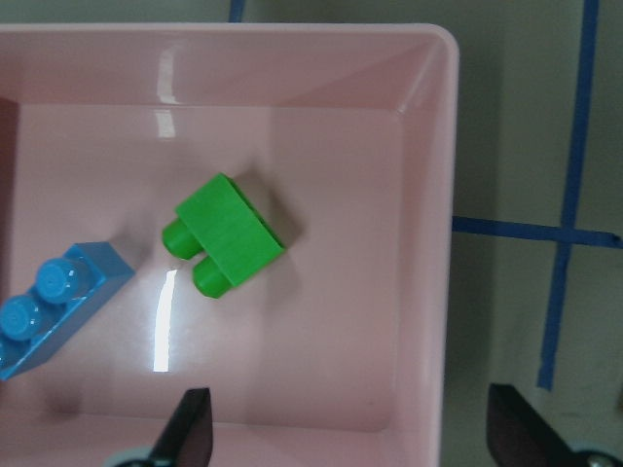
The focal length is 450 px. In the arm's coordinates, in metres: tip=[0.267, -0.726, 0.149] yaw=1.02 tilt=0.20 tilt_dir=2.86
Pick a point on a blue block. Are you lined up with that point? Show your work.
Blue block: pixel (74, 284)
Where the gripper would land: (344, 335)
Error right in the picture ≈ -0.154 m
Error up in the picture ≈ 0.039 m
Picture right, in the arm's axes = (cos(yaw), sin(yaw)) = (cos(1.02), sin(1.02)) = (0.523, 0.852)
Picture up, in the arm's axes = (-sin(yaw), cos(yaw)) = (-0.852, 0.523)
Move = error right × picture right + error up × picture up = -0.154 × (0.523, 0.852) + 0.039 × (-0.852, 0.523) = (-0.114, -0.111) m
New position = tip + move = (0.267, -0.726) + (-0.114, -0.111) = (0.153, -0.837) m
Length of the move = √((-0.114)² + (-0.111)²) = 0.159 m
Lined up (within 0.02 m)? 0.159 ≥ 0.02, so no
